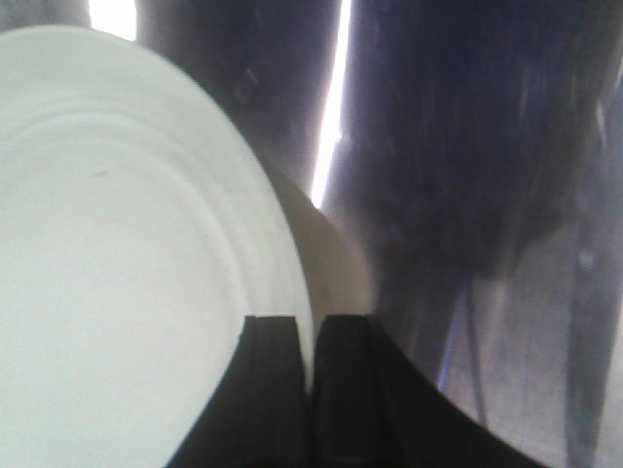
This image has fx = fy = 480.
Give a pixel on the plate, and its distance along the optical axis in m. Answer: <117, 253>, 0.16 m
which one closer to camera, point <76, 22> or point <128, 114>? Use a full sentence. Answer: Comparing point <76, 22> with point <128, 114>, the nearer to the camera is point <128, 114>.
From the camera's point of view, is point <97, 49> more than 0.2 m away? Answer: No
